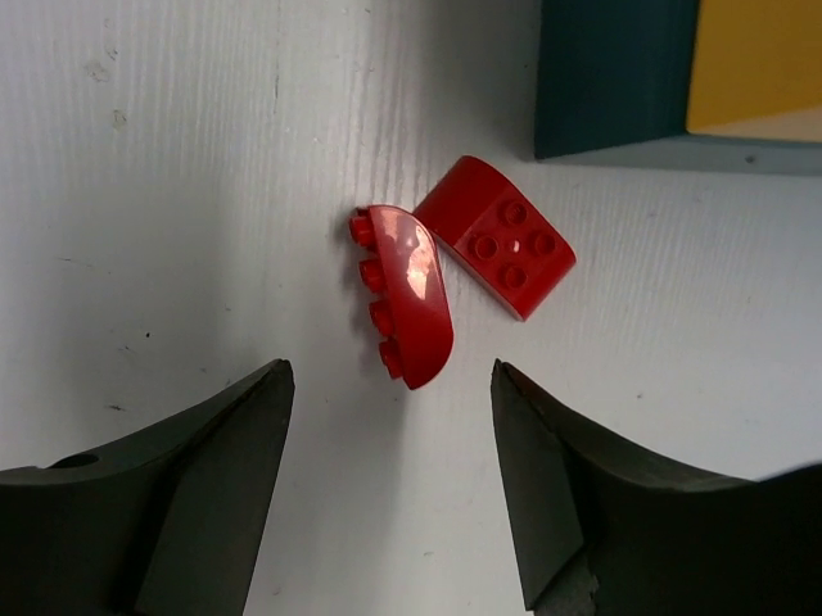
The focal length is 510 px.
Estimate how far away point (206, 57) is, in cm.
16.3
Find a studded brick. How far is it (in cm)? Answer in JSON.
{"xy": [501, 244], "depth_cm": 17.9}
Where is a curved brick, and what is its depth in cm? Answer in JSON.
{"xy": [407, 315], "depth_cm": 16.4}
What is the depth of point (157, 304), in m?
0.176
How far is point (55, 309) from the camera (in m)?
0.169
